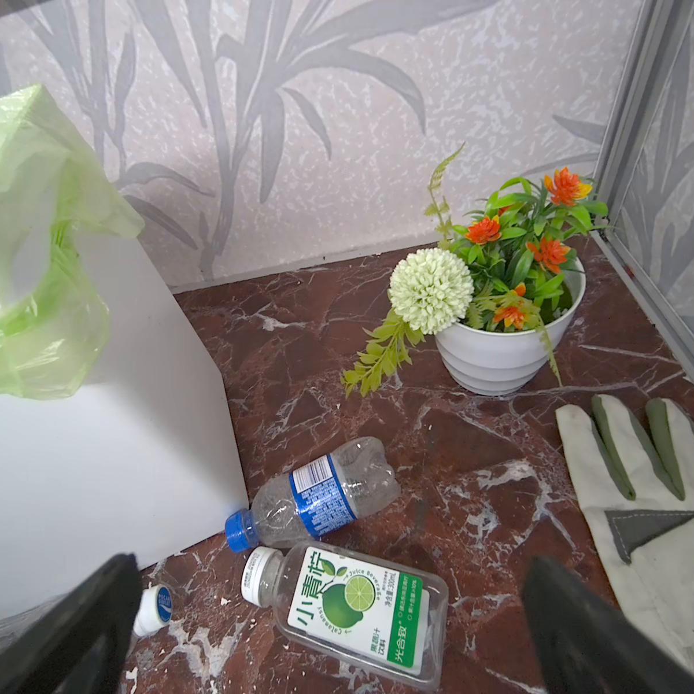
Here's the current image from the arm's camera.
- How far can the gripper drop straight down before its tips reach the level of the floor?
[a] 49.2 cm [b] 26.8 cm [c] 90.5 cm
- b
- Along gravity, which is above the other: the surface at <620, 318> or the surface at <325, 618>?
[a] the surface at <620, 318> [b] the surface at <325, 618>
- b
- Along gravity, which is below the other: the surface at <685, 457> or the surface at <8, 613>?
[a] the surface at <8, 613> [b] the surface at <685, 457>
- b
